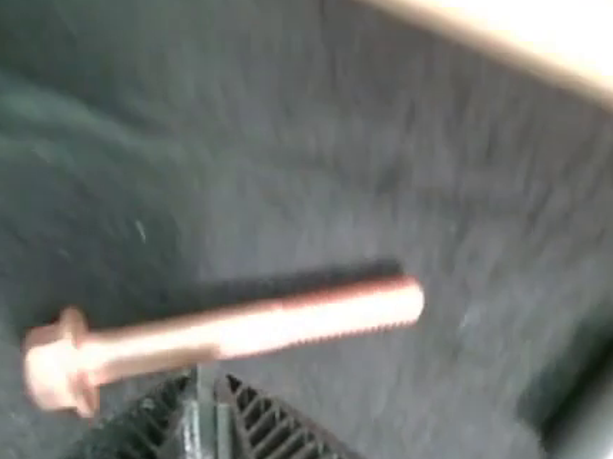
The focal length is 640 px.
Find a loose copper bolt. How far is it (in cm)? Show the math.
Location: (218, 334)
Edge pixels: (24, 378), (366, 280)
Size in pixels = √((366 - 24)² + (378 - 280)²) = 356 px
Physical size ≈ 7.5 cm
Depth = focal length · physical size / size in pixels = 640 · 7.5 / 356 = 13.5 cm
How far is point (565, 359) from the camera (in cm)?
15.2
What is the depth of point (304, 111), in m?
0.127
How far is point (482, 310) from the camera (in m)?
0.145
